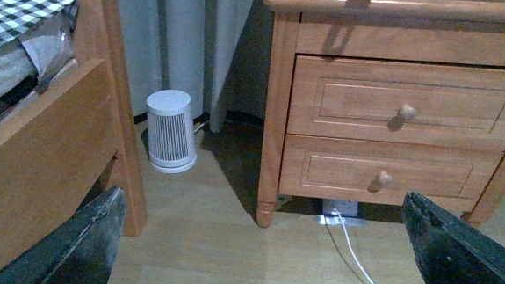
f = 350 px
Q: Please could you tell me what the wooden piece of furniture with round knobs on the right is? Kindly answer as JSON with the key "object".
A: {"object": "chest of drawers"}
Q: Quick check: width of the small white ribbed appliance near x=169, y=131? Answer in centimeters.
A: 11.4 centimeters.
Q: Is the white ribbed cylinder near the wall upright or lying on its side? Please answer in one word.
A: Upright
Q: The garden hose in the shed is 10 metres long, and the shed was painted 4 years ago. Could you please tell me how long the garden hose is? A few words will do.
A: 10 metres long
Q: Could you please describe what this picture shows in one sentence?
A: A wooden chest of drawers stands on a smooth floor beside a white ribbed cylinder, with a wooden frame on the left and dark gripper fingers at the lower corners.
Q: Need to know how long the small white ribbed appliance near x=169, y=131 is before moving on. Answer in centimeters.
A: 22.2 centimeters.
Q: From where this photo was taken, how far away is the small white ribbed appliance near x=169, y=131? Answer in centimeters.
A: 87.6 centimeters.
